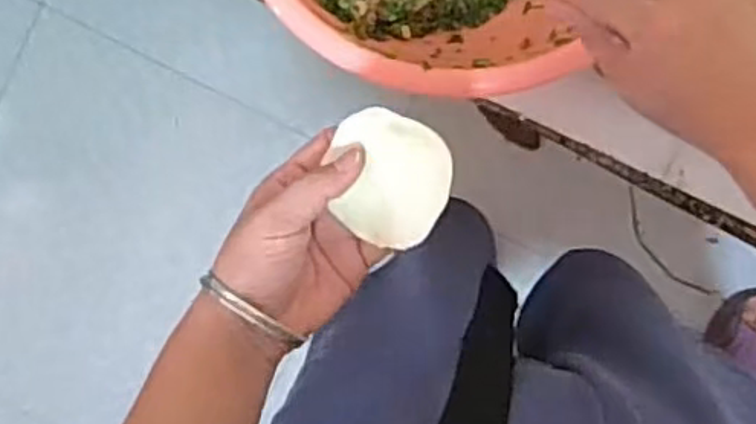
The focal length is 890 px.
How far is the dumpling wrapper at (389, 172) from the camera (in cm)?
44.4
